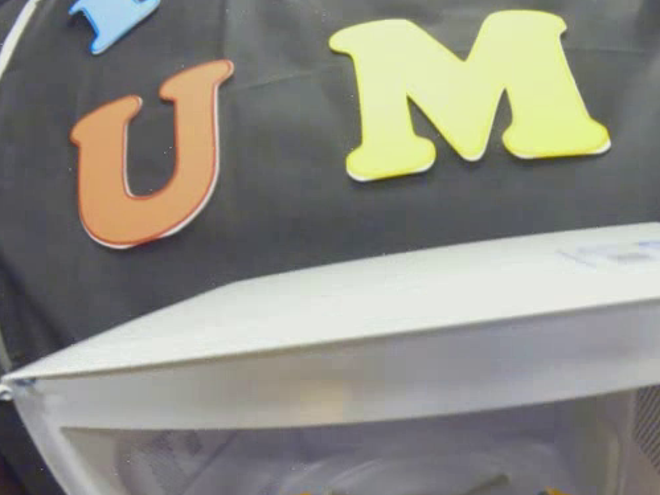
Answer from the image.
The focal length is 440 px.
How far does the camera sit from the microwave at pixel column 486, row 354? About 9.4 cm.
How far does the camera sit from the point at column 404, row 158? About 56.0 cm.
How far does the camera sit from the point at column 491, row 27? About 55.0 cm.
How far does the camera sit from the point at column 550, row 45? About 52.4 cm.
How far does the camera sit from the point at column 647, row 188? About 46.2 cm.
How far does the camera sit from the point at column 515, row 33? About 54.1 cm.
Let me know the depth of the point at column 238, row 61. About 60.9 cm.
Distance from the point at column 491, row 27 to the microwave at pixel column 486, row 354? About 65.9 cm.
